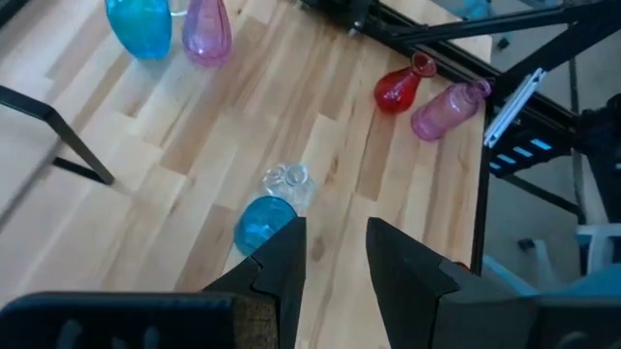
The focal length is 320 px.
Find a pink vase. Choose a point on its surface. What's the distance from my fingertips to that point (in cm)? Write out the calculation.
Where the fingertips would meet: at (341, 232), depth ≈ 11.0 cm
Pink vase: at (206, 27), depth ≈ 41.1 cm
Ahead = object depth - fingertip depth = 41.1 - 11.0 = 30.1 cm
Right of the fingertips ≈ -15.0 cm
Down from the fingertips ≈ -21.6 cm
Straight-line distance = √(ahead² + right² + down²) = √(30.1² + (-15.0)² + (-21.6)²) = 40.0 cm
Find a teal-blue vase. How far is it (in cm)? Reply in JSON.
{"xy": [139, 17], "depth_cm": 35.9}
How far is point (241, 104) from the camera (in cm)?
46.0
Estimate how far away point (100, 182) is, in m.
0.370
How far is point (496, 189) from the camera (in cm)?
172.4
